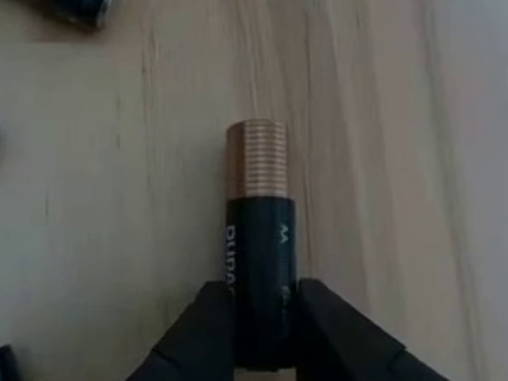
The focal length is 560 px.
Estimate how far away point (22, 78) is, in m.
0.12
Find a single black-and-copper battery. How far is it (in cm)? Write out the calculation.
Location: (256, 232)
Opposite edges: (260, 119), (260, 369)
Size in pixels = 369 - 119 = 250 px
Actual size ~ 4.8 cm
Distance from the camera = focal length * actual size / size in pixels = 560 * 4.8 / 250 = 10.8 cm
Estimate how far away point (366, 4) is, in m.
0.14
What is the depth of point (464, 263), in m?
0.13
